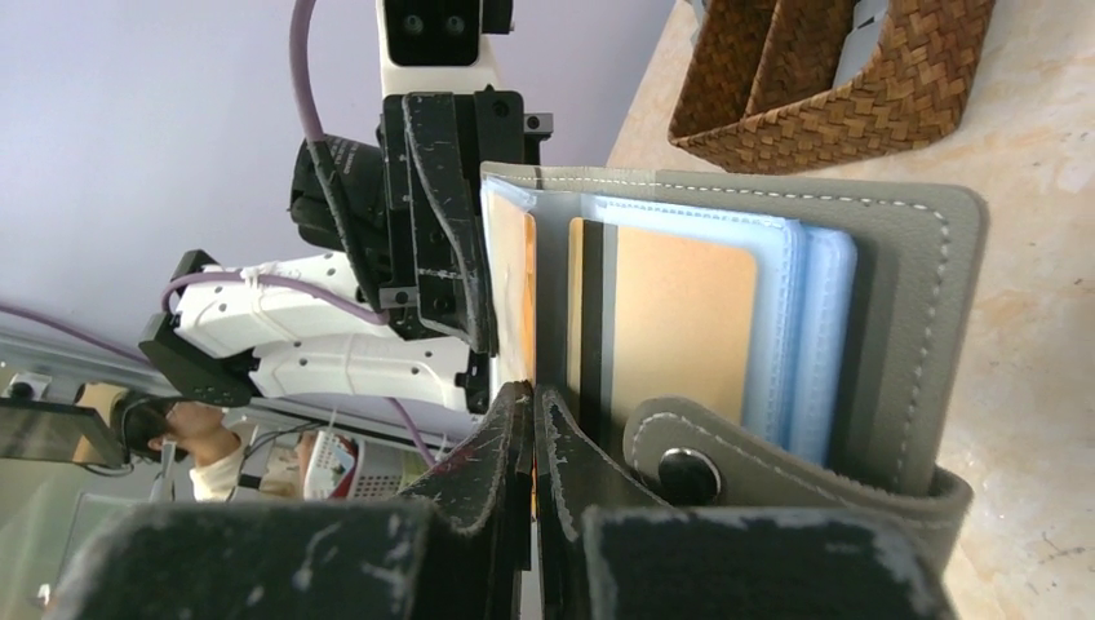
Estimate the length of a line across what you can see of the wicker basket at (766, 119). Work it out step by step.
True size ≈ 20.4 cm
Edge pixels: (683, 87), (970, 87)
Apparent size = 970 − 683 = 287 px
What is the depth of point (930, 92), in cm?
30.8
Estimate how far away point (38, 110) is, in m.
0.61
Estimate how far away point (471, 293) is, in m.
0.19
